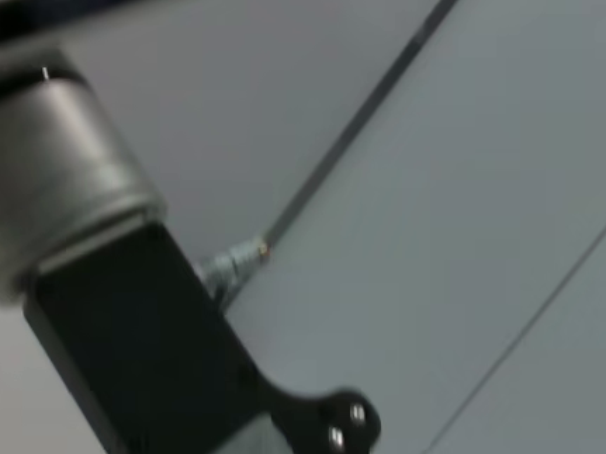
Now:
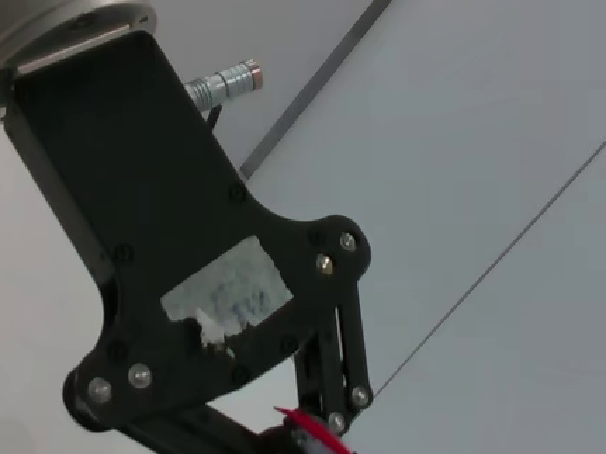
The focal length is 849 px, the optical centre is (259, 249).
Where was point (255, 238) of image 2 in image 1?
[267, 415]
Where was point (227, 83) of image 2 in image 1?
[234, 261]
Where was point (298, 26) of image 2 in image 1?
[289, 134]
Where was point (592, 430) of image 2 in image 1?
out of view
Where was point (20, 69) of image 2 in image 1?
[41, 268]
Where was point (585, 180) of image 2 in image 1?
[576, 283]
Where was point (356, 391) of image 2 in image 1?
out of view
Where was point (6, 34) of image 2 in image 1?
[30, 239]
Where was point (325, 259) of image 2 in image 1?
[335, 431]
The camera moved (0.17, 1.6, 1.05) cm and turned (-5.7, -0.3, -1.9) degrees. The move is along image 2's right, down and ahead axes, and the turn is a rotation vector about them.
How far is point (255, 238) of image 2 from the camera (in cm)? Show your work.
Match in image 1: (267, 415)
Lens distortion: small
Corrected for the turn = (267, 415) rotated by (5.7, 0.3, 1.9) degrees = (267, 329)
Shift in y = 329 - 238 = 91 px
Pixels from centre = 329 - 249 = 80 px
Depth = (focal length * move down - pixels from centre * move ahead) / shift = (849 * 1.6 - 80 * 1.05) / 91 = (1358.4 - 84) / 91 = 1274.4 / 91 = 14.0 cm
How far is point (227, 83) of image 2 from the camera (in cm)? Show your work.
Match in image 1: (234, 261)
Lens distortion: small
Corrected for the turn = (234, 261) rotated by (5.7, 0.3, 1.9) degrees = (239, 176)
Shift in y = 176 - 83 = 93 px
Pixels from centre = 176 - 249 = -73 px
Depth = (focal length * move down - pixels from centre * move ahead) / shift = (849 * 1.6 - (-73) * 1.05) / 93 = (1358.4 - (-76.65)) / 93 = 1435.05 / 93 = 15.4 cm
